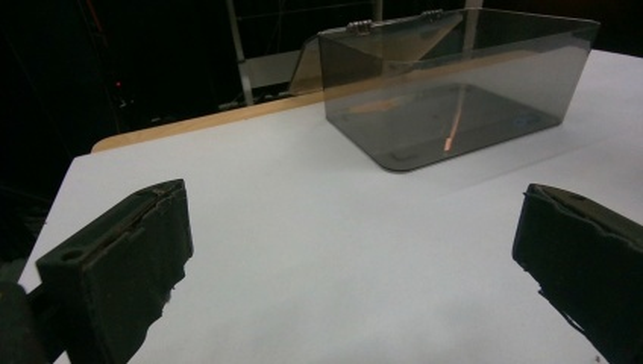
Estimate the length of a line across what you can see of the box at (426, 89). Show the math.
True span ≈ 25.6 cm
Endpoints: (326, 105), (583, 66)
Span in the image = √((583 - 326)² + (105 - 66)²) = 260 px
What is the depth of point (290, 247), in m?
0.233
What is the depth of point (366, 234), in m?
0.239
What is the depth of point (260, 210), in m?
0.271
